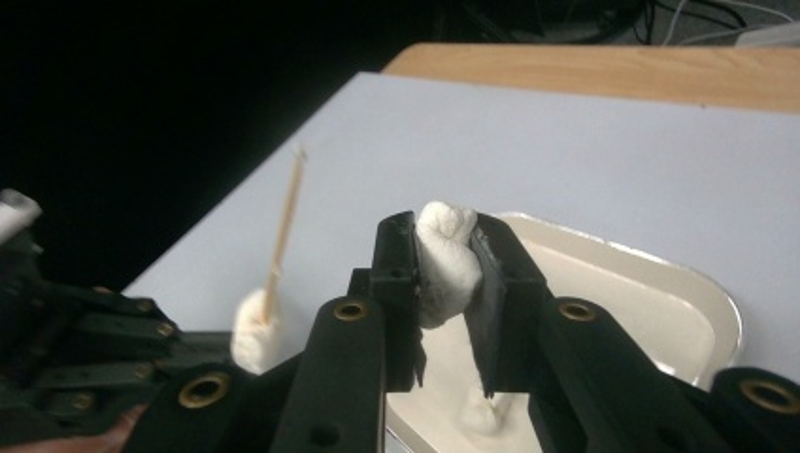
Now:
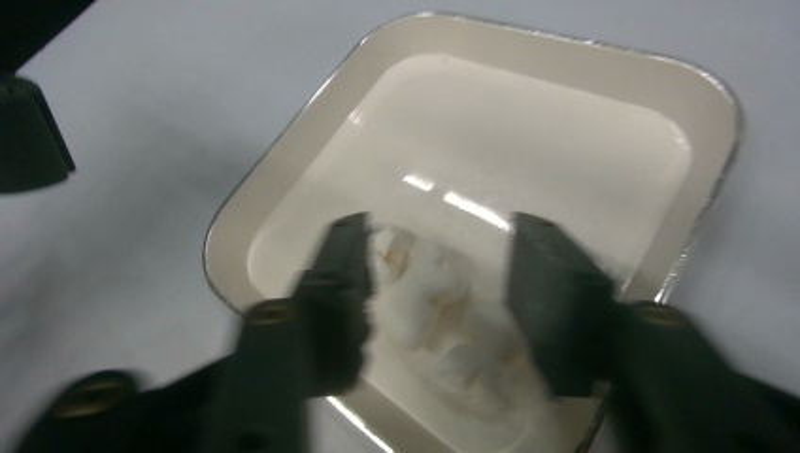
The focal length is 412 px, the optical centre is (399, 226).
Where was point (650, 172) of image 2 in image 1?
[684, 348]
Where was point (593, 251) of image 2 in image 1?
hidden
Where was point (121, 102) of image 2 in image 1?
[284, 252]
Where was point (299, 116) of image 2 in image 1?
hidden
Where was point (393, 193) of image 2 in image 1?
hidden
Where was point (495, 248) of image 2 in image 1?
hidden
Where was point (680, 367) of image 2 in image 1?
on the gripper
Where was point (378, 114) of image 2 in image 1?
hidden
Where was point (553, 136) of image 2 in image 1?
[611, 313]
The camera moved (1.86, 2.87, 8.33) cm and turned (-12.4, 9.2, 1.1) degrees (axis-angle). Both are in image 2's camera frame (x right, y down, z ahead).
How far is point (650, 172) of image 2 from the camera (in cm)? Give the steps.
In image 1: (684, 348)
Lens distortion: small
Without the rotation = (684, 348) rotated by (12.4, -9.2, -1.1) degrees = (589, 245)
Parallax in y = 245 - 172 = 73 px
Pixels from centre = 245 - 226 = 19 px
Depth = (focal length * move down - pixels from centre * move ahead) / parallax = (412 * 2.87 - 19 * 8.33) / 73 = (1182.44 - 158.27) / 73 = 1024.17 / 73 = 14.0 cm
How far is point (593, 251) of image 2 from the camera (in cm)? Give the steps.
In image 1: hidden, so can't triangulate
Depth ~ 13.0 cm
